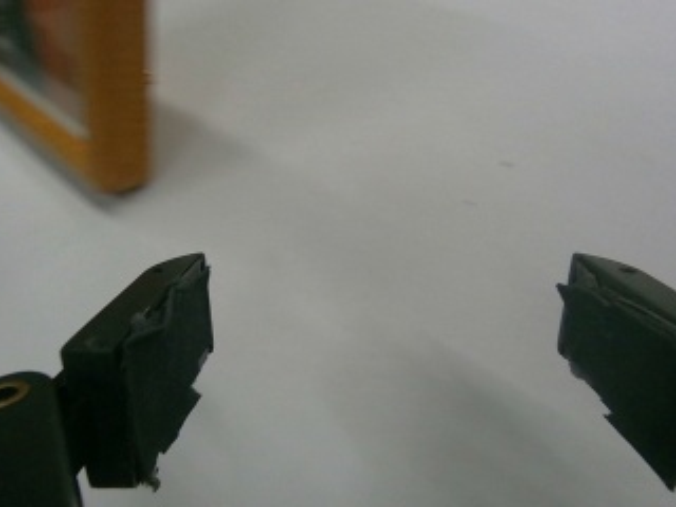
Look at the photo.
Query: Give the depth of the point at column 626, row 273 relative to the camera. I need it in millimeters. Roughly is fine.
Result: 81
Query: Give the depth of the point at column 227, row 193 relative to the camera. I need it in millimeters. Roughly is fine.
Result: 180
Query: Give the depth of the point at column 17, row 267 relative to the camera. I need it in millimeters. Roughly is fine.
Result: 168
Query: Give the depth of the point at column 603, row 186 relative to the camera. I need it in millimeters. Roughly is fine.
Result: 167
